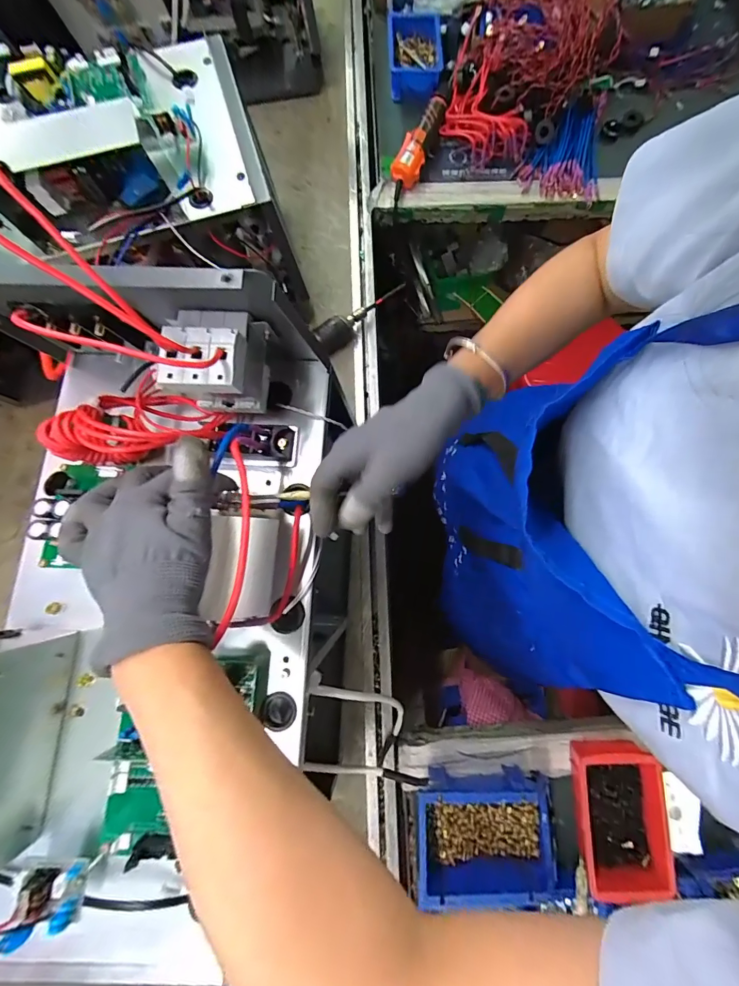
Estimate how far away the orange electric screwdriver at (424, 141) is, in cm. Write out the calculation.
Edges: (446, 80), (402, 189)
True size parallel to the image plane ≈ 21.4 cm
Size in pixels = √((446 - 402)² + (189 - 80)²) = 118 px
Focal length ≈ 400 px
Depth = focal length × true size / size in pixels = 400 × 21.4 / 118 = 72.5 cm
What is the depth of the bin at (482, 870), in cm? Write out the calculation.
Edges: (508, 768), (508, 910)
True size parallel to the image plane ≈ 16.8 cm
Size in pixels = 910 - 768 = 142 px
Depth = focal length × true size / size in pixels = 400 × 16.8 / 142 = 47.3 cm
